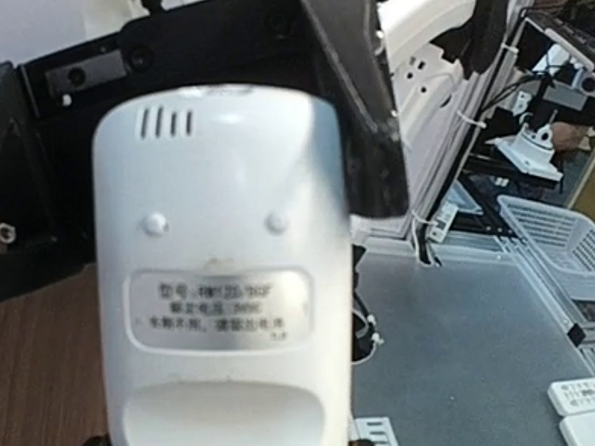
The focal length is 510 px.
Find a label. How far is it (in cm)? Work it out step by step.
Pixel: (260, 310)
Opposite edges: (128, 311), (310, 309)
Apparent span = sqrt((310 - 128)**2 + (311 - 309)**2) = 182 px
True span ~ 2.8 cm
Depth = focal length * true span / apparent span = 510 * 2.8 / 182 = 7.8 cm
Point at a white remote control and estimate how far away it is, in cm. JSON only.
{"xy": [572, 396], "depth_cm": 49.9}
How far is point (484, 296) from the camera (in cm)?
67.8
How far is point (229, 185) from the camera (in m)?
0.075
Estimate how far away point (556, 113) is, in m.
1.090
